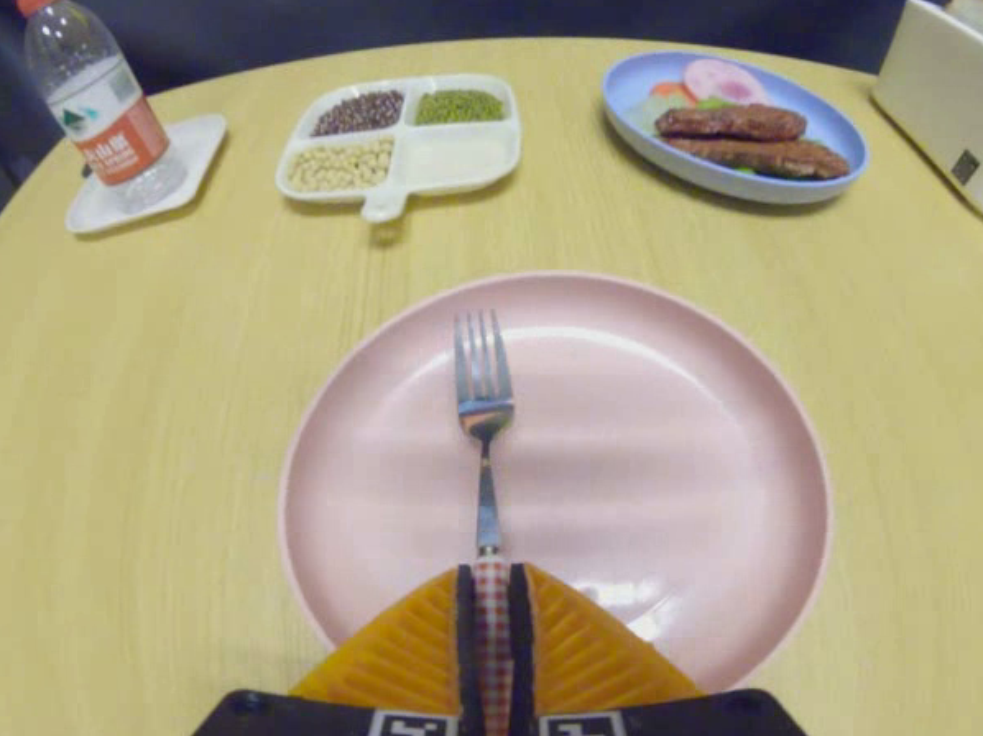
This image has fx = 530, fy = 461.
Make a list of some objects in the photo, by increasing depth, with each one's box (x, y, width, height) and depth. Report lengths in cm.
pink plate: [279, 273, 553, 417]; 20.0 cm
brown sausage: [664, 138, 186, 41]; 27.3 cm
brown sausage: [656, 105, 151, 38]; 29.2 cm
white divided tray: [275, 74, 246, 149]; 31.0 cm
blue oval plate: [602, 51, 266, 154]; 35.8 cm

